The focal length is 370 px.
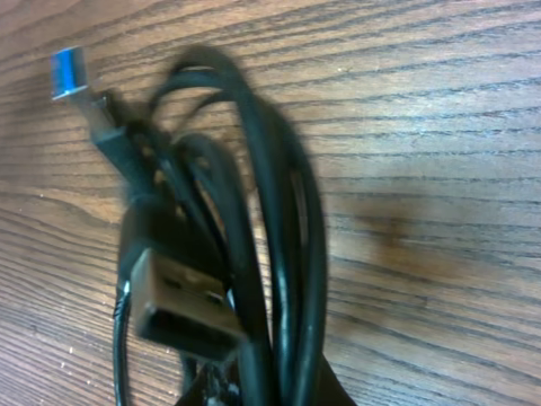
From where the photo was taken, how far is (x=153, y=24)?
182 millimetres

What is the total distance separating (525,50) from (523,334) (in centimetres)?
9.5

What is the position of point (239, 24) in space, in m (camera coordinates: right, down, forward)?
(-0.014, -0.080, 0.163)

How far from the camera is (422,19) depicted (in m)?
0.133

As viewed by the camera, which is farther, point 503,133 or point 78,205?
point 78,205

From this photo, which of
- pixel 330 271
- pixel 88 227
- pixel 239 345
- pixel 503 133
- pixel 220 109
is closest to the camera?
pixel 239 345

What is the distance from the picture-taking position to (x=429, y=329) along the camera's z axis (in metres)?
0.130

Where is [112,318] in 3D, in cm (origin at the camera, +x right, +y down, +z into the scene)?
(-8.1, 5.9, 18.8)

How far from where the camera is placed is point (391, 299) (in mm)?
135

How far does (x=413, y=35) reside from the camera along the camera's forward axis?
13.4 centimetres

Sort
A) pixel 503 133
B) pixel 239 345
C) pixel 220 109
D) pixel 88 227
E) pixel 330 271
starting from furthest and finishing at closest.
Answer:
1. pixel 88 227
2. pixel 220 109
3. pixel 330 271
4. pixel 503 133
5. pixel 239 345

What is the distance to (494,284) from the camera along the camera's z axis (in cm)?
12.2

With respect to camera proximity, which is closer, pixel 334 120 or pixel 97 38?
pixel 334 120

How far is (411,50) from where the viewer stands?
0.134 m

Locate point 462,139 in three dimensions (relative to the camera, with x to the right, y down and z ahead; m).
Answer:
(0.068, -0.023, 0.127)

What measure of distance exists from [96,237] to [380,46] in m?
0.164

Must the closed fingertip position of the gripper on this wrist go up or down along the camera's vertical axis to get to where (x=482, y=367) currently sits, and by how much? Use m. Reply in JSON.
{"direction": "down", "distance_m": 0.022}

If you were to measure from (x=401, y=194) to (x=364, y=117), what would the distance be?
3.3 cm

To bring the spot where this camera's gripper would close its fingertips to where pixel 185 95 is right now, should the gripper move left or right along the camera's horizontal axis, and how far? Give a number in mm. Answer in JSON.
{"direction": "left", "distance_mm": 43}

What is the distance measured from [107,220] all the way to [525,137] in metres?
0.187

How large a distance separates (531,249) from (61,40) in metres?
0.249

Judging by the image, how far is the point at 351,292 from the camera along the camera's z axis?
0.141 m

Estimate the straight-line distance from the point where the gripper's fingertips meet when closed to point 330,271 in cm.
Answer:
5.5

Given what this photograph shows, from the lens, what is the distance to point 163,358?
0.574ft

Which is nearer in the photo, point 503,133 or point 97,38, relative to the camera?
point 503,133

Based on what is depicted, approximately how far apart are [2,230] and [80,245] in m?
0.066

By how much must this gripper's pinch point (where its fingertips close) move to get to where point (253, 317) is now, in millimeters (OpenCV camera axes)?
(-6, -12, -23)
